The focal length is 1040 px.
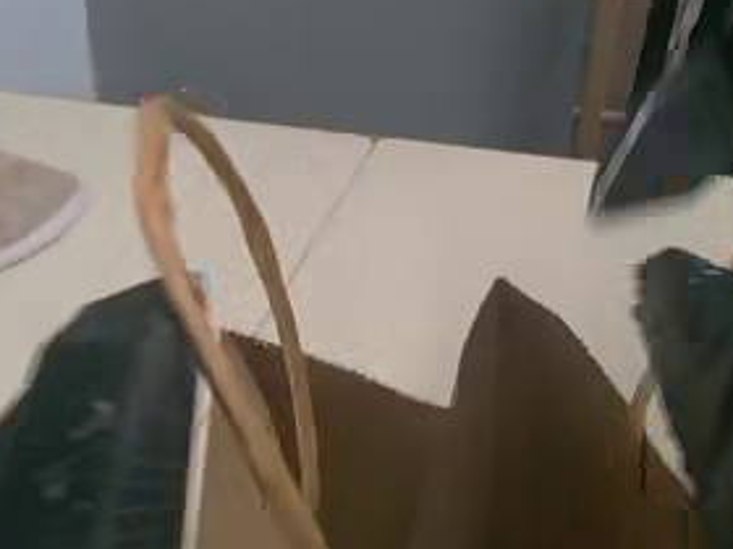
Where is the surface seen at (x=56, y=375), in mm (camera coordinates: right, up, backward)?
(-24, -8, -80)

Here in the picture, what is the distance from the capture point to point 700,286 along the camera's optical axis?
9.5cm

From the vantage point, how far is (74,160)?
65.6 cm

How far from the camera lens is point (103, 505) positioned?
0.216ft

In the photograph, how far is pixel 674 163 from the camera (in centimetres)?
22.5

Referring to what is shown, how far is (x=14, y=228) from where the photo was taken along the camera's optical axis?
563 mm

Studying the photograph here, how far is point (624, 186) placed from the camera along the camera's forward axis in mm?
221

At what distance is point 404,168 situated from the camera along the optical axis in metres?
0.653

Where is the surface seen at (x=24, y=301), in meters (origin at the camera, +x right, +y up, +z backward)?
(-0.170, -0.014, -0.516)

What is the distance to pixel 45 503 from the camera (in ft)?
0.218

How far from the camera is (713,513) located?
83 millimetres
